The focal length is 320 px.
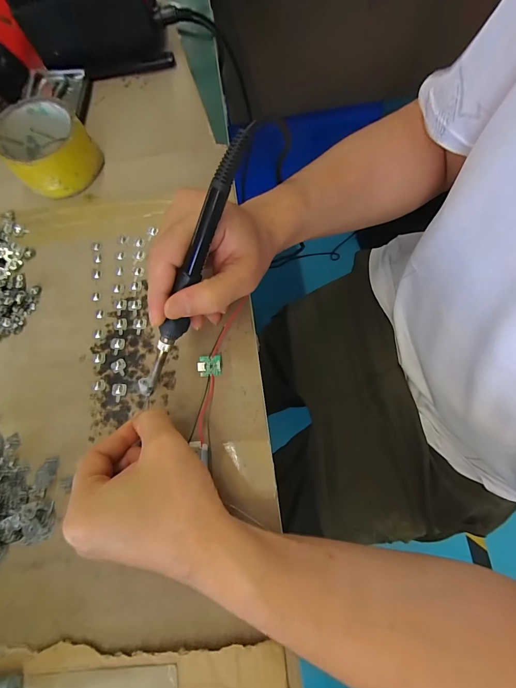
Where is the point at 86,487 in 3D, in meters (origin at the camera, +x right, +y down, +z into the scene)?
(-0.104, 0.087, 0.194)

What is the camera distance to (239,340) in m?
0.292

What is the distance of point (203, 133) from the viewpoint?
1.171 feet

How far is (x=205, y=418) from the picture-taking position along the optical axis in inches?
10.83

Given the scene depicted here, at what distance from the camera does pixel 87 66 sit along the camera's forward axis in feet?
1.273

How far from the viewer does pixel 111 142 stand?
36.1cm

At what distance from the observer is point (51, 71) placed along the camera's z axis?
384 mm

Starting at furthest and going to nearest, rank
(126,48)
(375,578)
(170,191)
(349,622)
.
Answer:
(126,48) > (170,191) > (375,578) > (349,622)

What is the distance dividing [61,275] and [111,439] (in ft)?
0.606

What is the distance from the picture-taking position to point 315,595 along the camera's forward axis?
0.190 meters

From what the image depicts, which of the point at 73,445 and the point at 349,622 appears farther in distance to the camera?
the point at 73,445

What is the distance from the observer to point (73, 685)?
22.4cm

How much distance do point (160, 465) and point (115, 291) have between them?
0.187 meters

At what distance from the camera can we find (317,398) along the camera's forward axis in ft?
1.487

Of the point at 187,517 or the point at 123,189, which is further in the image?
the point at 123,189

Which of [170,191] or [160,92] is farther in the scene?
[160,92]

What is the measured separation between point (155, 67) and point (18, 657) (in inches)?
22.90

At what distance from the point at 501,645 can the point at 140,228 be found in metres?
0.426

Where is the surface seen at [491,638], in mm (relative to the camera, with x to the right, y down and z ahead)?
(143, 181, 197)

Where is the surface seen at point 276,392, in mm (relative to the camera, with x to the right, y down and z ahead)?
(35, 91, 601)

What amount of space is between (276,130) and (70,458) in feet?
3.471

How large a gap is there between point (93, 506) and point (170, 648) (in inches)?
5.27

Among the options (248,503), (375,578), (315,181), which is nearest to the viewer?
(375,578)
